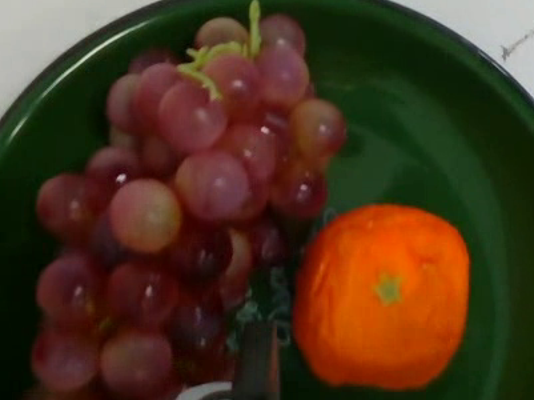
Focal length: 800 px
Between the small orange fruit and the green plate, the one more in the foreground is the small orange fruit.
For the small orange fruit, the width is 0.056 metres.
